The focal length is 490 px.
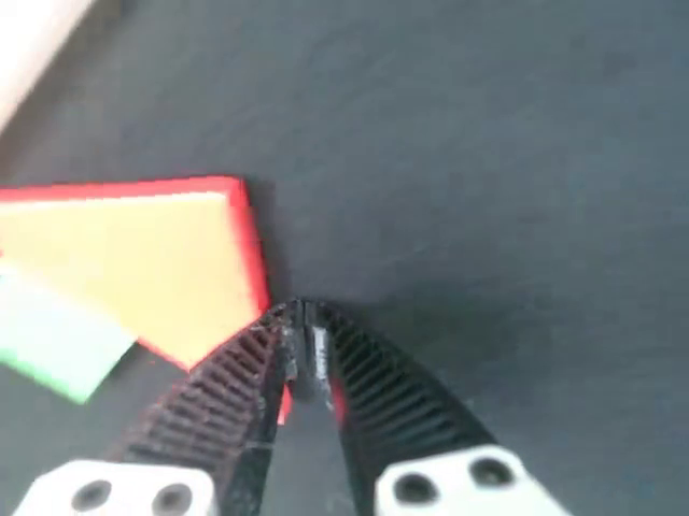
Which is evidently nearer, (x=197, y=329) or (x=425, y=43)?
(x=425, y=43)

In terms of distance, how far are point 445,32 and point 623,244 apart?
5.6 centimetres

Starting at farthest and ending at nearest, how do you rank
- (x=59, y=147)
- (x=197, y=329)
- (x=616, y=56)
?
(x=197, y=329) → (x=59, y=147) → (x=616, y=56)

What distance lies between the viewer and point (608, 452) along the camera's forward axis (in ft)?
0.432

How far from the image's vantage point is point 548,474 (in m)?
0.139

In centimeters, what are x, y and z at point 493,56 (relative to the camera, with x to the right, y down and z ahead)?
(2.7, -3.4, 8.5)

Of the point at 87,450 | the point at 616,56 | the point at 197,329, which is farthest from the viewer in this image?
the point at 87,450

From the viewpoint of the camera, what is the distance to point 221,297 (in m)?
0.119

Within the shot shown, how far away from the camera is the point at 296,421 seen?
14.1 centimetres

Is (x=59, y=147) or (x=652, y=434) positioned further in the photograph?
(x=652, y=434)

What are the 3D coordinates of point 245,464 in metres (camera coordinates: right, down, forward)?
(-0.016, 0.038, 0.087)

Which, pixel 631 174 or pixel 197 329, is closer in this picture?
pixel 631 174

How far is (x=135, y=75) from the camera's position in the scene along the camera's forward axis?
95 mm

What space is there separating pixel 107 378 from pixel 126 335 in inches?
0.88

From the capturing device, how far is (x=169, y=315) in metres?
0.124

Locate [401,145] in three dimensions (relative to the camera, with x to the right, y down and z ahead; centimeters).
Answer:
(1.2, -2.0, 9.5)

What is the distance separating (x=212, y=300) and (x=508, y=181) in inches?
2.88

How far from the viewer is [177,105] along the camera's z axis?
9.7cm

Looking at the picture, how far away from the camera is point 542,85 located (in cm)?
8.6

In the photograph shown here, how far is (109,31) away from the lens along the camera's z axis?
91 millimetres

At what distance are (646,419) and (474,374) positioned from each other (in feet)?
0.149

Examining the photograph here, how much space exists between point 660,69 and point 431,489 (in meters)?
0.079
